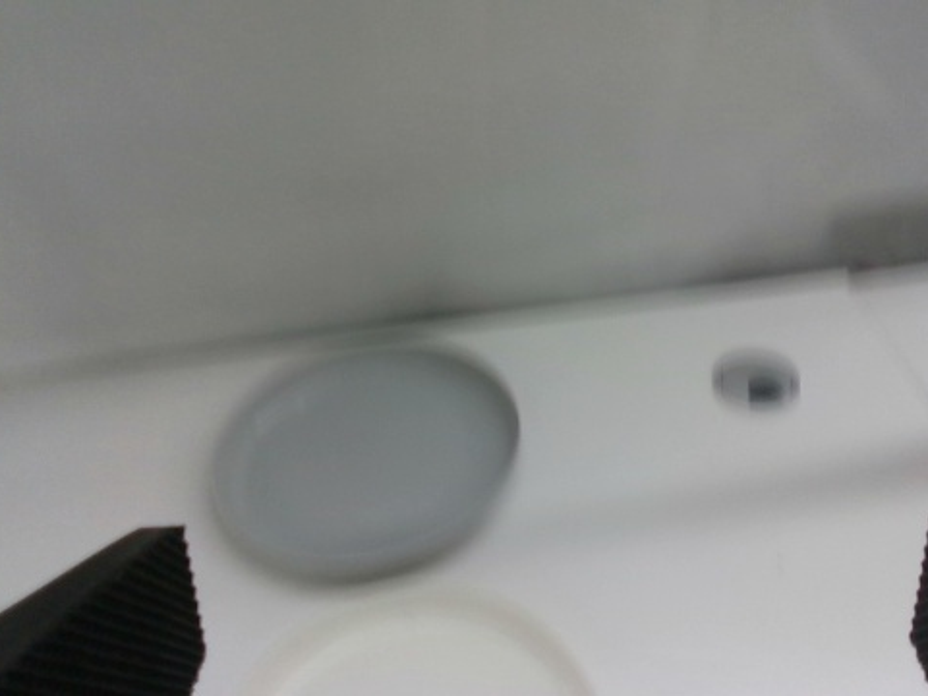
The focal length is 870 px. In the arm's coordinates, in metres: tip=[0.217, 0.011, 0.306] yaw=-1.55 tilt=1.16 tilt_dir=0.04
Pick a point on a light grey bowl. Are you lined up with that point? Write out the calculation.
Light grey bowl: pixel (364, 455)
Spot straight below the gripper: below the picture
Offset right in the picture ≈ -0.118 m
Offset up in the picture ≈ 0.274 m
Picture right, in the arm's axes = (cos(yaw), sin(yaw)) = (cos(-1.55), sin(-1.55)) = (0.021, -1.000)
Picture up, in the arm's axes = (-sin(yaw), cos(yaw)) = (1.000, 0.021)
Move = offset right × picture right + offset up × picture up = -0.118 × (0.021, -1.000) + 0.274 × (1.000, 0.021) = (0.272, 0.124) m
Target = tip + move = (0.217, 0.011) + (0.272, 0.124) = (0.489, 0.135) m
Length of the move = √(0.272² + 0.124²) = 0.299 m
Lined up (within 0.02 m)? 0.299 ≥ 0.02, so no
